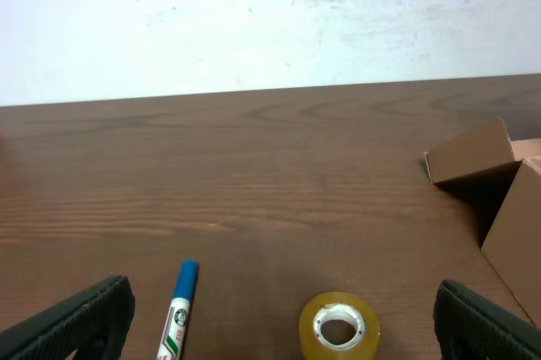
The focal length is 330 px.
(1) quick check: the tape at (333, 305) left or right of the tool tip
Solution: Right.
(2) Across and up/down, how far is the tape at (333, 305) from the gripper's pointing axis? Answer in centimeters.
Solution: 3.9 centimeters right, then 11.5 centimeters down.
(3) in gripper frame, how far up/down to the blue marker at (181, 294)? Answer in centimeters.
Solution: 12.2 centimeters down.
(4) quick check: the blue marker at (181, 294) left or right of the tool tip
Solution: Left.
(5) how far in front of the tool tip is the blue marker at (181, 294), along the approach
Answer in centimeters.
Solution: 12.1 centimeters.
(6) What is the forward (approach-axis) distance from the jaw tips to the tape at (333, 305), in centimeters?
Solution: 10.3 centimeters.
